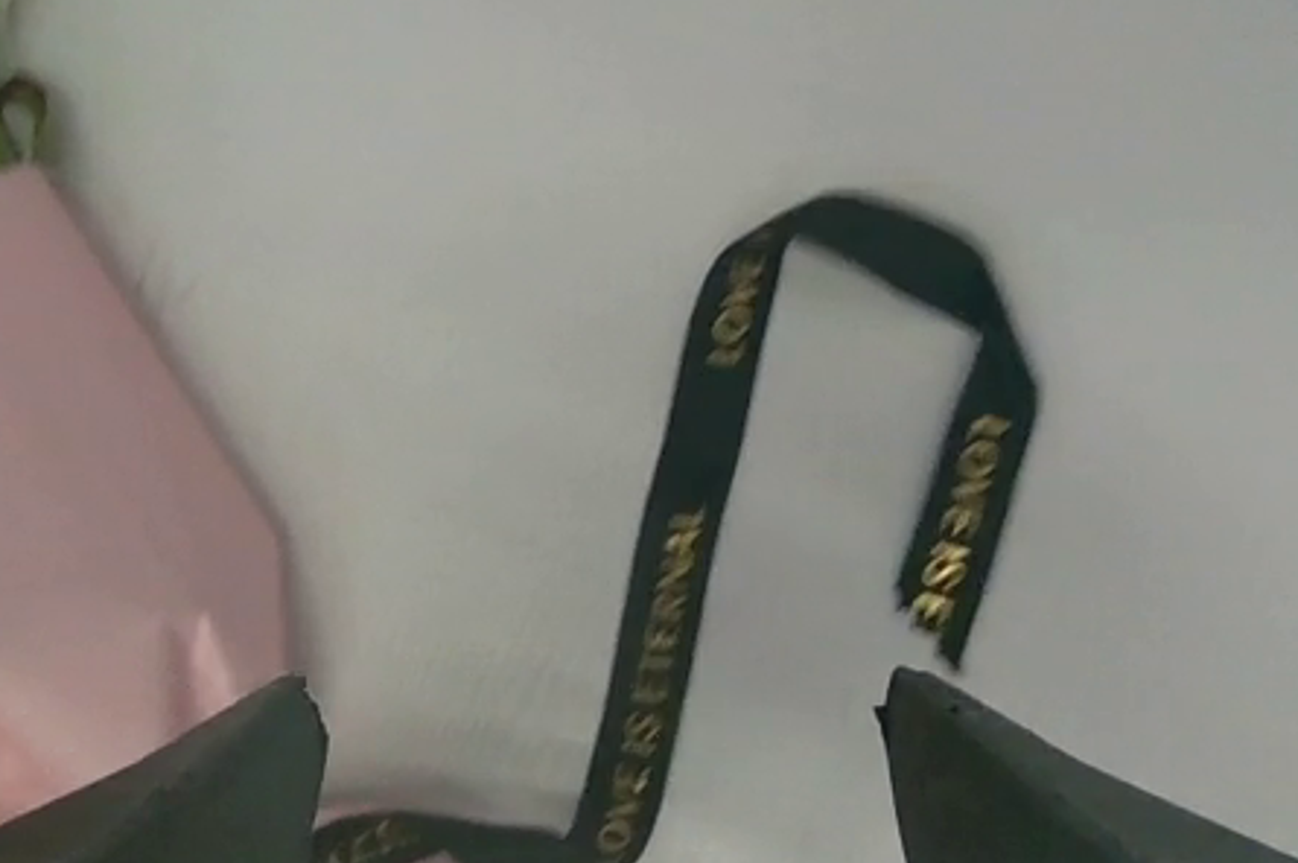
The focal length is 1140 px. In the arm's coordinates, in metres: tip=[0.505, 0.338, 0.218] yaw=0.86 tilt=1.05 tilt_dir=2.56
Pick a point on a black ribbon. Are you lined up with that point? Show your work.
Black ribbon: pixel (911, 255)
Where the gripper would land if lowered straight down: (752, 722)
Gap right in the picture ≈ 0.052 m
Gap up in the picture ≈ 0.141 m
Picture right, in the arm's axes = (cos(yaw), sin(yaw)) = (cos(0.86), sin(0.86)) = (0.652, 0.758)
Picture up, in the arm's axes = (-sin(yaw), cos(yaw)) = (-0.758, 0.652)
Move = gap right * picture right + gap up * picture up = 0.052 * (0.652, 0.758) + 0.141 * (-0.758, 0.652) = (-0.073, 0.131) m
Target = tip + move = (0.505, 0.338) + (-0.073, 0.131) = (0.432, 0.469) m
Length of the move = sqrt((-0.073)^2 + 0.131^2) = 0.150 m
Lined up (within 0.02 m)? 0.150 >= 0.02, so no
